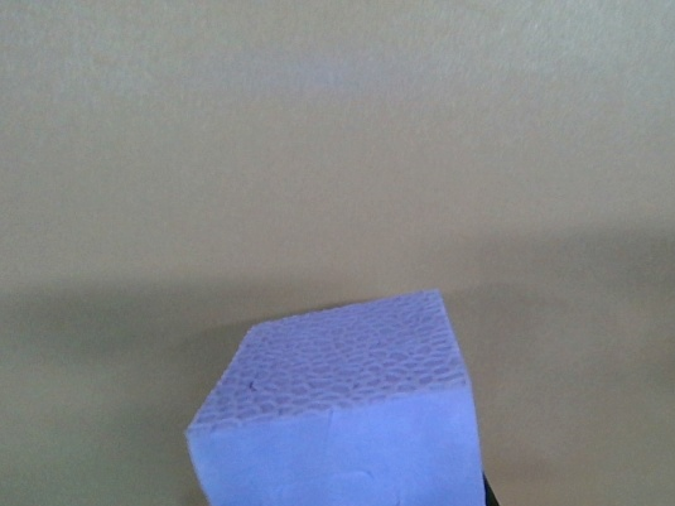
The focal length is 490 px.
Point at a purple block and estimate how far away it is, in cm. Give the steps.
Position in the image: (334, 442)
Opposite edges: (197, 473), (474, 421)
Apparent span = sqrt((474 - 197)^2 + (473 - 421)^2) = 282 px
Actual span: about 6.0 cm
Distance from the camera = focal length * actual span / apparent span = 490 * 6.0 / 282 = 10.4 cm
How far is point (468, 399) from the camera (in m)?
0.104
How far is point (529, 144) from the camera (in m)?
0.184
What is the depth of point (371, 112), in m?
0.175
